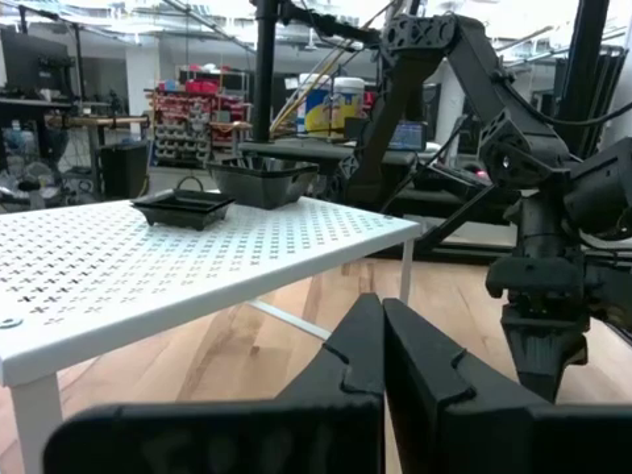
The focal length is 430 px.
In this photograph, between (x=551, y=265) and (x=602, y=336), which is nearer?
(x=551, y=265)

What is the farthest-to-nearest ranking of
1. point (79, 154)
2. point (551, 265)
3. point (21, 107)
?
point (79, 154)
point (21, 107)
point (551, 265)

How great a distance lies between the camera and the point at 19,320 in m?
0.191

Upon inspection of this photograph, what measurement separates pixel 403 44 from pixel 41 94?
125.14 inches

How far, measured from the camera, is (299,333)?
48.9 cm

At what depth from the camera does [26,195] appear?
2.617 metres

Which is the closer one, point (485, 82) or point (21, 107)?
point (485, 82)

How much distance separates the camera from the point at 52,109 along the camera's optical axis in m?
2.698

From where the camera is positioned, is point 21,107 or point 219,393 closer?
point 219,393

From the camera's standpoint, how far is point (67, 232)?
30.8 cm

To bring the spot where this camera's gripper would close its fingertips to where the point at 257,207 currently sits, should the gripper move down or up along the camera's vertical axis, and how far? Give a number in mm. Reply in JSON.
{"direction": "up", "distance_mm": 49}

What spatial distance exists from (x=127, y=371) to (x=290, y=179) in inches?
9.40

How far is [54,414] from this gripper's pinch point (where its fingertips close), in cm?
15.9

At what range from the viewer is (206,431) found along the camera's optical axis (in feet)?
0.119

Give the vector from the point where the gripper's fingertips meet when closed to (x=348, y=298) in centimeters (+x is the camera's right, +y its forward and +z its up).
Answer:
(2.8, 47.9, -6.4)

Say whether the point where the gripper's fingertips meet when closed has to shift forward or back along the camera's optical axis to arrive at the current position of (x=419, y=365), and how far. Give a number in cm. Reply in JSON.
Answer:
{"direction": "back", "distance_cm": 3.8}

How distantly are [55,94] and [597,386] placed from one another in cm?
353.5

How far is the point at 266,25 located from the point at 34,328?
2.914 ft

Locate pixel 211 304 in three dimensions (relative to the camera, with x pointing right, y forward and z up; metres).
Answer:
(-0.055, 0.233, -0.036)

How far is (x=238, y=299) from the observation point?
0.809 feet

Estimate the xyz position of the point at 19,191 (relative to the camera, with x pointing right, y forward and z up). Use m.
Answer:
(-1.730, 2.611, 0.265)

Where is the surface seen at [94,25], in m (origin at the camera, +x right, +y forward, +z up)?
(-1.875, 3.758, 1.796)

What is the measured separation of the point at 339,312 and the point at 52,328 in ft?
1.278

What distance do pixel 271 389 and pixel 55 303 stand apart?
0.231 metres

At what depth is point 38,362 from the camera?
17.4cm

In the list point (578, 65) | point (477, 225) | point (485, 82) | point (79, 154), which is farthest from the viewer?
point (79, 154)

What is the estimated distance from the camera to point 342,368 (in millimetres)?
68
